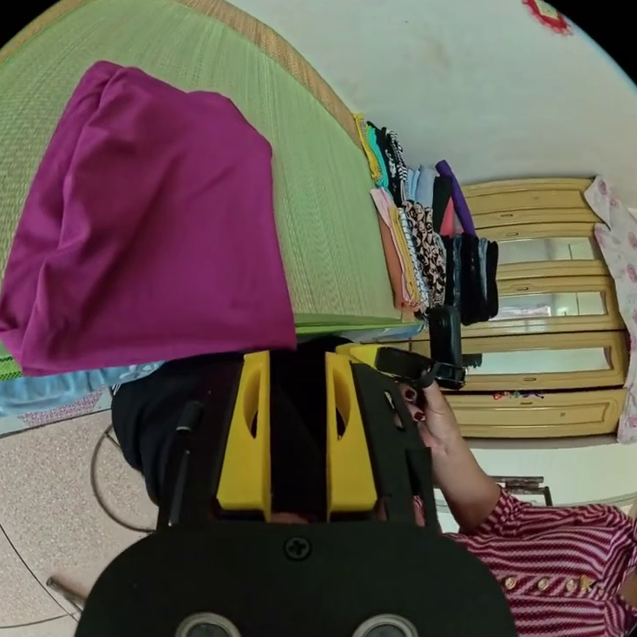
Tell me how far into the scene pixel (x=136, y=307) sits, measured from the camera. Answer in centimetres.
Along the camera's viewing axis, pixel (x=136, y=307) is 16.1 centimetres out.

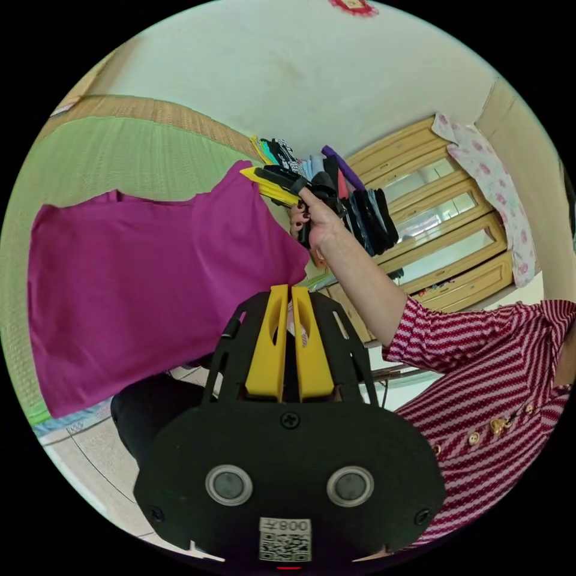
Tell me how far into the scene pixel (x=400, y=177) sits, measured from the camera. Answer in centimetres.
Along the camera's viewing axis, pixel (x=400, y=177) is 126.2 centimetres out.

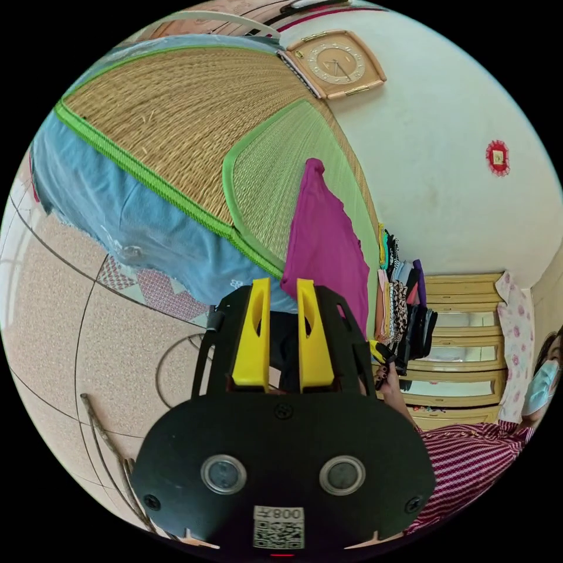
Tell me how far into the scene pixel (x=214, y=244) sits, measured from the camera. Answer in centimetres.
Along the camera's viewing axis, pixel (x=214, y=244) is 18.3 centimetres out.

